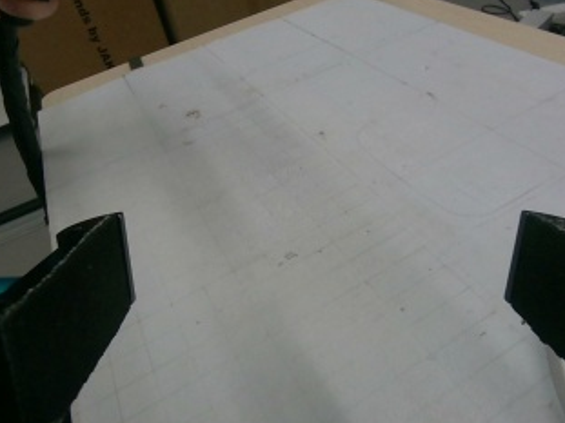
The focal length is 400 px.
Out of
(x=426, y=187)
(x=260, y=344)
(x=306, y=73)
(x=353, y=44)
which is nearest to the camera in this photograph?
(x=260, y=344)

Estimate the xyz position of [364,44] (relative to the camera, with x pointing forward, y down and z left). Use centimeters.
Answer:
(48.9, -20.7, -10.1)

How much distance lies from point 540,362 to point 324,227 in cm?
15.1

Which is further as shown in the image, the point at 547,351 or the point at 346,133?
the point at 346,133

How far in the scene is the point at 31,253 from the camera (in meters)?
1.284

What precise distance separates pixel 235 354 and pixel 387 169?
0.189m

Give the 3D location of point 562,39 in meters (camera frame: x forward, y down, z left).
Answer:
(0.426, -0.186, -0.301)

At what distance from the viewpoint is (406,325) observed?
23.1 cm

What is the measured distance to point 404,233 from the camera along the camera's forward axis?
0.278 meters

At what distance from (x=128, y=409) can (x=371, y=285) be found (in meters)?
0.162

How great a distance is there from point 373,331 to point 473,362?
54mm

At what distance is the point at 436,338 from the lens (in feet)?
0.733

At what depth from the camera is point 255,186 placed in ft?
1.111

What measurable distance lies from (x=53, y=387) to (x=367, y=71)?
1.453 ft

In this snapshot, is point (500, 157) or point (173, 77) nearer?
point (500, 157)

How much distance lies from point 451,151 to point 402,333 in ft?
0.562

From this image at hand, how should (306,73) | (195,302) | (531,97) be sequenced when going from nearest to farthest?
1. (195,302)
2. (531,97)
3. (306,73)

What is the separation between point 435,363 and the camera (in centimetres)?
21.4

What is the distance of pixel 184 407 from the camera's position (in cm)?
21.9

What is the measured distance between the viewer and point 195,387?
0.226m

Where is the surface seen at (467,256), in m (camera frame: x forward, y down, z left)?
(0.256, 0.029, -0.120)

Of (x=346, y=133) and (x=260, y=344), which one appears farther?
(x=346, y=133)

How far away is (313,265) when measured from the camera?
27.1 centimetres
